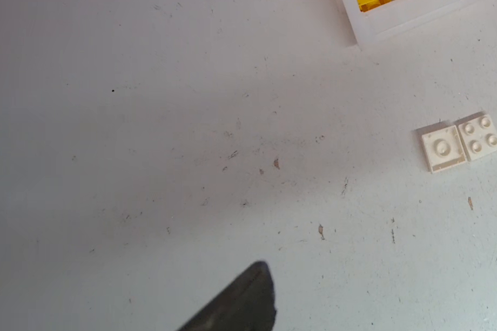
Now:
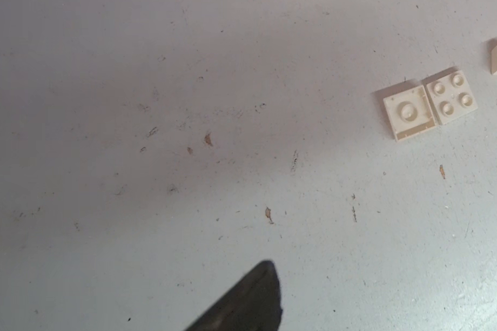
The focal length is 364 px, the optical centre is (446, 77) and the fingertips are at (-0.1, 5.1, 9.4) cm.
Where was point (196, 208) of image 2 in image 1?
[263, 221]
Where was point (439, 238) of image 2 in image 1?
[466, 263]
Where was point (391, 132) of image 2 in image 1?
[428, 164]
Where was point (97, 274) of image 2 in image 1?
[179, 272]
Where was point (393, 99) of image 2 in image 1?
[430, 136]
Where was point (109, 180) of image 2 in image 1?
[196, 192]
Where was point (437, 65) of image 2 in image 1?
[467, 109]
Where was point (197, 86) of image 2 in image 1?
[271, 119]
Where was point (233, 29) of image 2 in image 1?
[303, 74]
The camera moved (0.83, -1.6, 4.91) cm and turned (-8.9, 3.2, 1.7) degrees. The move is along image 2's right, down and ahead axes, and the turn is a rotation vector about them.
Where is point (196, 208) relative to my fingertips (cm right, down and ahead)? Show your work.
Match in image 1: (263, 221)
Lens distortion: small
Corrected for the turn = (263, 221) rotated by (8.9, -3.2, -1.7) degrees = (250, 168)
Shift in x = 250 - 196 = 54 px
Pixels from centre = 250 - 446 = -196 px
Depth = (focal length · move right - pixels from centre · move ahead) / shift = (364 · 0.83 - (-196) · 4.91) / 54 = (302.12 - (-962.36)) / 54 = 1264.48 / 54 = 23.4 cm
Right of the camera ≈ -16.1 cm
Down from the camera ≈ 7.9 cm
Offset = (right, down, depth) - fingertips = (-16.1, 7.9, 23.4) - (-0.1, 5.1, 9.4) = (-16.0, 2.8, 14.0) cm
Is that point where the fingertips would close? no
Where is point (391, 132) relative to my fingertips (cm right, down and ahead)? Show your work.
Match in image 1: (428, 164)
Lens distortion: small, but non-square pixels can throw off triangulation
Depth by eye ≈ 27.6 cm
Right of the camera ≈ -4.1 cm
Down from the camera ≈ 3.9 cm
Offset = (right, down, depth) - fingertips = (-4.1, 3.9, 27.6) - (-0.1, 5.1, 9.4) = (-4.0, -1.2, 18.2) cm
Is that point where the fingertips would close? no
